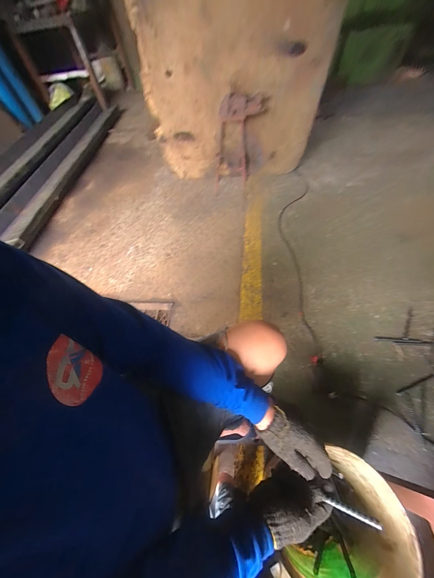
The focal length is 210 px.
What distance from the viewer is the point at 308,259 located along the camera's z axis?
51.06 inches

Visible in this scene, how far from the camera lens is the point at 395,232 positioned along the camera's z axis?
1.47 meters

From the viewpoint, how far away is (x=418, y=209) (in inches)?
63.85

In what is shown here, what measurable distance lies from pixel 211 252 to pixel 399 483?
4.057 feet

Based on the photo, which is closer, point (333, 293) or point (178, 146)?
point (333, 293)

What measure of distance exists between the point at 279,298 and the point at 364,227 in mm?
855

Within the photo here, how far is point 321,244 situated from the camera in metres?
1.39

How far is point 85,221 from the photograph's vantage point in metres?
1.67

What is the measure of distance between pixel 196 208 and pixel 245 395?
1.46m

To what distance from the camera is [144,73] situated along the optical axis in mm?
1193

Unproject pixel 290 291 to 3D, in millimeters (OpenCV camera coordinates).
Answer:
(395, 19, 1179)

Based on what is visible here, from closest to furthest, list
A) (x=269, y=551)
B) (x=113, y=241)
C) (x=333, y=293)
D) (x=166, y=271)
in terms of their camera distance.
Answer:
(x=269, y=551)
(x=333, y=293)
(x=166, y=271)
(x=113, y=241)

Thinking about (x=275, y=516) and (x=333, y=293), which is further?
(x=333, y=293)

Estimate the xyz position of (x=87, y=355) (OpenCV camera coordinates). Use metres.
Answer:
(-0.160, 0.082, 0.250)

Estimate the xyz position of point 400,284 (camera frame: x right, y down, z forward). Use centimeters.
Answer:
(100.2, -1.8, 122.1)

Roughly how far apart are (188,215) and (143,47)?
2.733 ft

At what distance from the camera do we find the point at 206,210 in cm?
157.3

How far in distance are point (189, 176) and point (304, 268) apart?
1.27 metres

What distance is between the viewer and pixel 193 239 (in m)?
1.44

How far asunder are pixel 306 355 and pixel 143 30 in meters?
1.65

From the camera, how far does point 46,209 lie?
1.70m

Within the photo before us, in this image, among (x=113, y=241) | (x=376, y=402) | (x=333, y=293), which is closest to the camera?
(x=376, y=402)

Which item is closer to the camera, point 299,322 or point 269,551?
point 269,551
